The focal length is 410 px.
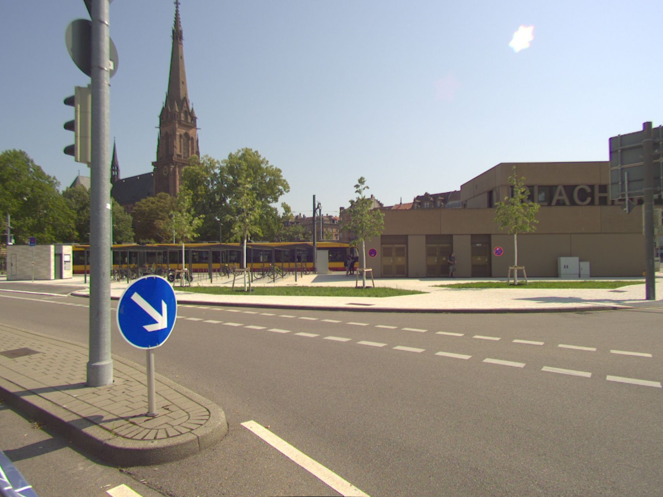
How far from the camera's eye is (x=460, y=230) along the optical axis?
27.9 metres

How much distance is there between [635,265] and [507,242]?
8431mm

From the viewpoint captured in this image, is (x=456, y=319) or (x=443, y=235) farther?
(x=443, y=235)

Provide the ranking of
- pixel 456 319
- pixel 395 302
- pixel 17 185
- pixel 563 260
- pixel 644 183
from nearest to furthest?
1. pixel 456 319
2. pixel 395 302
3. pixel 644 183
4. pixel 563 260
5. pixel 17 185

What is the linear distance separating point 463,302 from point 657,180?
8485 mm

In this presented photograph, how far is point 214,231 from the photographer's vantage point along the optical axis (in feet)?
231

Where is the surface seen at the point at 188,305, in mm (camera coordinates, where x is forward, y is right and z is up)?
(13761, -4817, -1866)

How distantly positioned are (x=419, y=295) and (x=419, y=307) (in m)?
5.26

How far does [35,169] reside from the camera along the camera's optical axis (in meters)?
73.4

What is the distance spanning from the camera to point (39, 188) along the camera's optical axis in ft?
232

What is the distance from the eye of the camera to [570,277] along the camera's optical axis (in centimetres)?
2731

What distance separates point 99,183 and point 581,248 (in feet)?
99.2

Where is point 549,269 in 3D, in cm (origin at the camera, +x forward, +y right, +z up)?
(2783, 1441, -134)

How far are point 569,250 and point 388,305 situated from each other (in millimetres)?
20560

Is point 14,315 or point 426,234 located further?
point 426,234

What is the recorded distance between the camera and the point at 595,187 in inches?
1101

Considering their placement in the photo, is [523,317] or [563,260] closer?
[523,317]

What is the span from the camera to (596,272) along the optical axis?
91.2ft

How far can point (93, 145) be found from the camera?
416 cm

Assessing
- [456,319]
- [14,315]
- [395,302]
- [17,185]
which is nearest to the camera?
[456,319]

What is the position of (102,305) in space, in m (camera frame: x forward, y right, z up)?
(13.67, -7.70, -1.89)

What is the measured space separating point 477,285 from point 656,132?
10749 millimetres

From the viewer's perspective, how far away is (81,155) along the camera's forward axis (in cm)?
435
